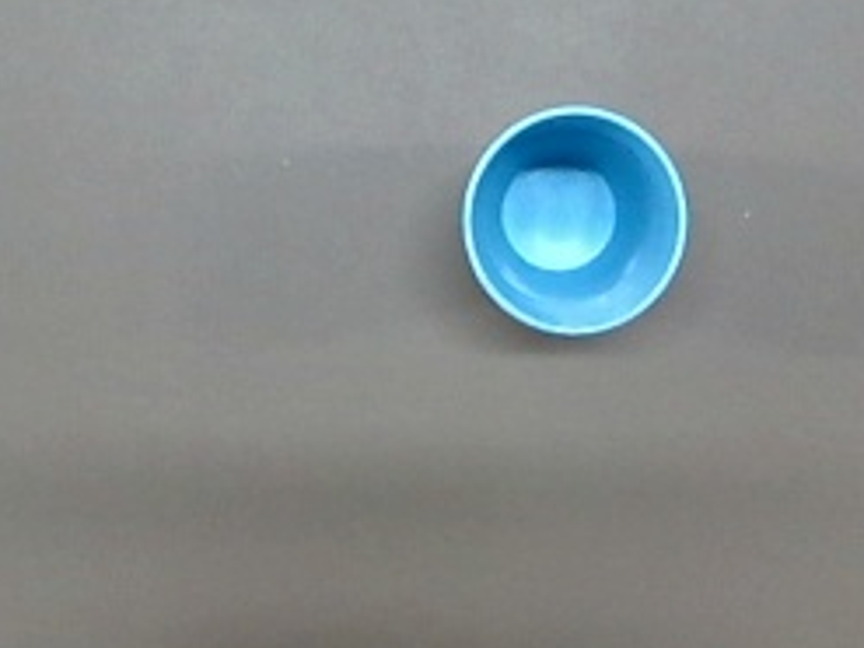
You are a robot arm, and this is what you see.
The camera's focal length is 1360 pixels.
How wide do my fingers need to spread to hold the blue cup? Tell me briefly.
Close to 3.6 inches.
